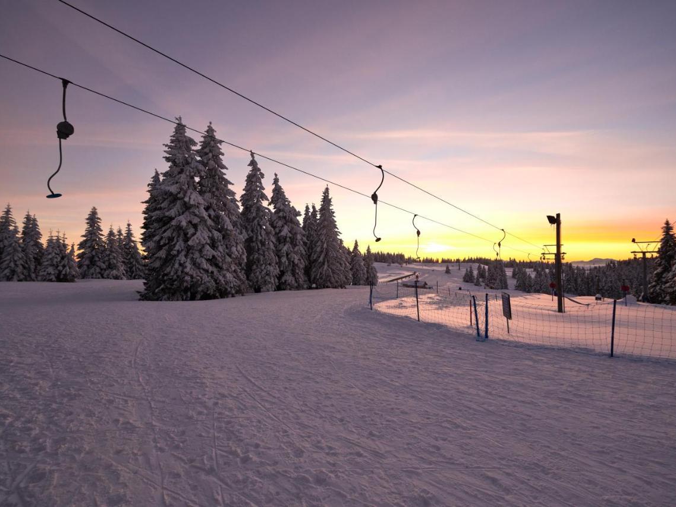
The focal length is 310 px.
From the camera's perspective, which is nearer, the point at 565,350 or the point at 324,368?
the point at 324,368

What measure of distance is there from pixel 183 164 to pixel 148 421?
919 inches

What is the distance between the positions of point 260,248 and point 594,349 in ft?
94.4

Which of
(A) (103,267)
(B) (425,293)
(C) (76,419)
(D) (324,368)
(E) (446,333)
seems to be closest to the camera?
(C) (76,419)

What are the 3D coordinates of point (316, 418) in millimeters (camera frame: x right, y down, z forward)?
(-356, 2826, 5284)

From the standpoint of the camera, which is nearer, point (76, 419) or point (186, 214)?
point (76, 419)

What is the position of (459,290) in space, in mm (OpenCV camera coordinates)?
(19934, 6189, 49710)

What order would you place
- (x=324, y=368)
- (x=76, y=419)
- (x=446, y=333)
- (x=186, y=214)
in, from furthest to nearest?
(x=186, y=214)
(x=446, y=333)
(x=324, y=368)
(x=76, y=419)

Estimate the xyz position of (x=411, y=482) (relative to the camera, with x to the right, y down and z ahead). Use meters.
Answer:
(0.88, 2.76, 3.66)

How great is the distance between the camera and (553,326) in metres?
16.0

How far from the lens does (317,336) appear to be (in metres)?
11.6

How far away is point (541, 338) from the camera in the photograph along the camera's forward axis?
39.4 feet

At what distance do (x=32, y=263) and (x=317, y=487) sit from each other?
213 ft

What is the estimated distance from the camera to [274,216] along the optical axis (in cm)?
3649

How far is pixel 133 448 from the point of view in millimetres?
4418

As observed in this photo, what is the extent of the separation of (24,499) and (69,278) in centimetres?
5634

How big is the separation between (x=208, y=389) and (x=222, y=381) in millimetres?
488

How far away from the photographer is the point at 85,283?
3988 cm

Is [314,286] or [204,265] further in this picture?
[314,286]

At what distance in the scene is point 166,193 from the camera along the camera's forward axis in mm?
24243

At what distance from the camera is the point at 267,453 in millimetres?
4287

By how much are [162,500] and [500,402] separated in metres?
5.59

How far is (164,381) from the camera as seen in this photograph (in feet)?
22.7
